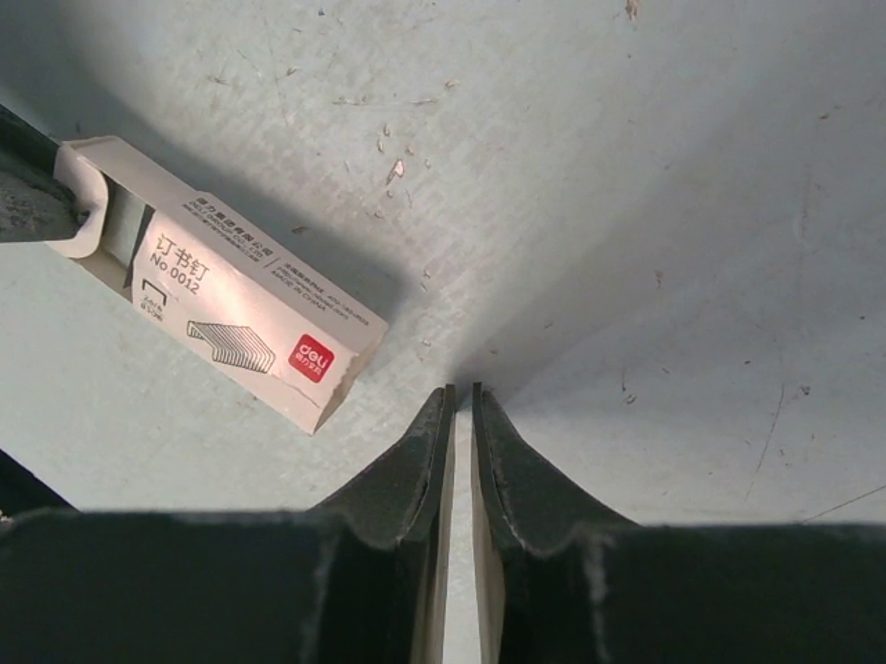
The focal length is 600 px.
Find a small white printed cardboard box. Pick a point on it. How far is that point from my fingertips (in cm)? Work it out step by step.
Where the fingertips would meet: at (461, 400), depth ≈ 14.9 cm
Small white printed cardboard box: at (223, 289), depth ≈ 12.9 cm
Forward = object depth - fingertip depth = 12.9 - 14.9 = -2.0 cm
Right of the fingertips ≈ -5.1 cm
Down from the fingertips ≈ -2.6 cm
Total distance = √(forward² + right² + down²) = √((-2.0)² + (-5.1)² + (-2.6)²) = 6.1 cm
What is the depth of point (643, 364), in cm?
13.6
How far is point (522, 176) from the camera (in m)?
0.12
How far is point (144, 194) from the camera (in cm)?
13.0
